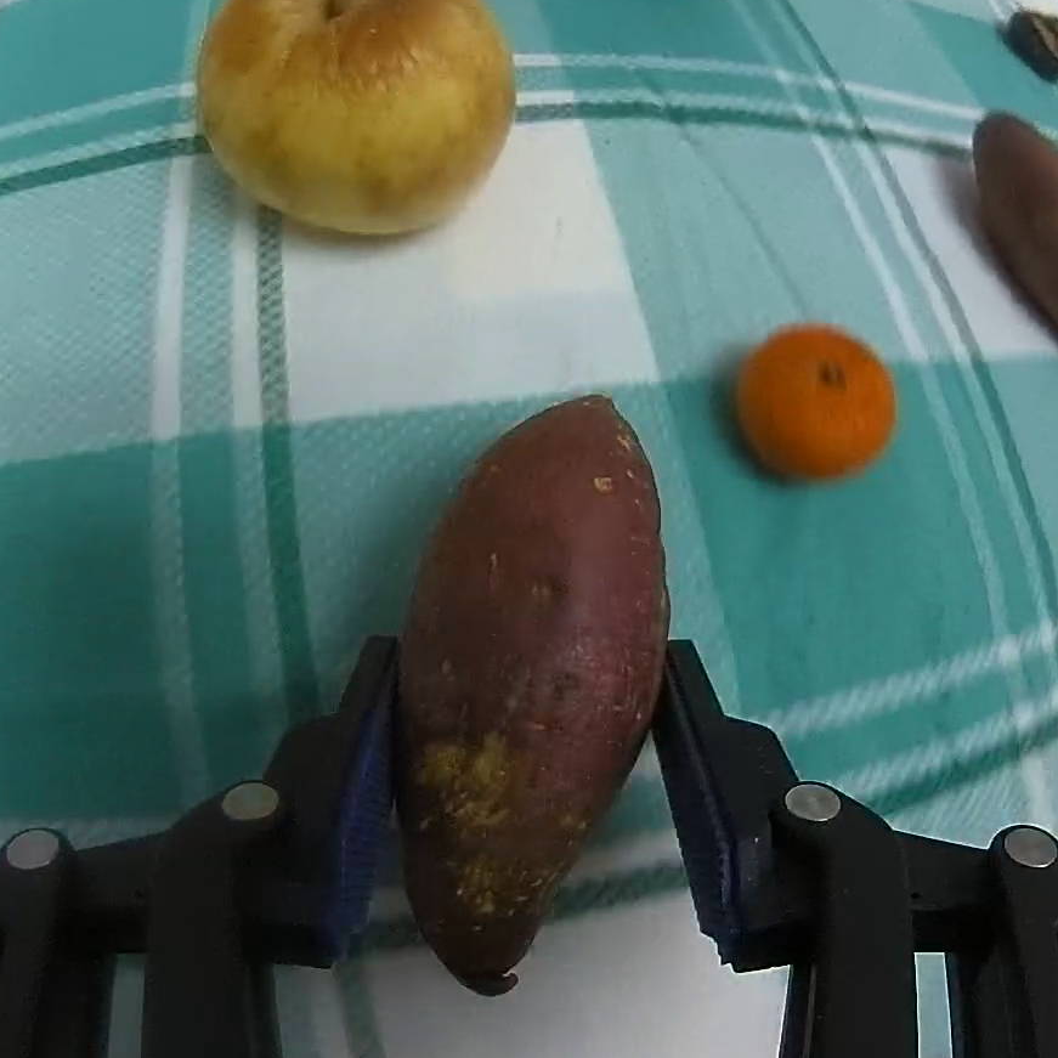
If you stood behind the lens, would the mandarin at (815, 399) be on your right compared to the reddish-brown sweet potato? Answer: yes
Is the reddish-brown sweet potato's center x pixel coordinate less than the yellow apple's? Answer: no
If I tell someone to run a cable straight from the camera to one object, which needs less cable, the mandarin at (815, 399) or the reddish-brown sweet potato? Answer: the reddish-brown sweet potato
With two side-by-side cameras at this spot, which would have the smaller pixel offset between views: the mandarin at (815, 399) or the reddish-brown sweet potato? Answer: the mandarin
In a left-right flipped copy of this picture, which side would the mandarin at (815, 399) be on relative to the yellow apple, left or right? Answer: left
If a horizontal line sweeps down the photo from its top edge, which would it touch first, the mandarin at (815, 399) or the reddish-brown sweet potato? Answer: the mandarin
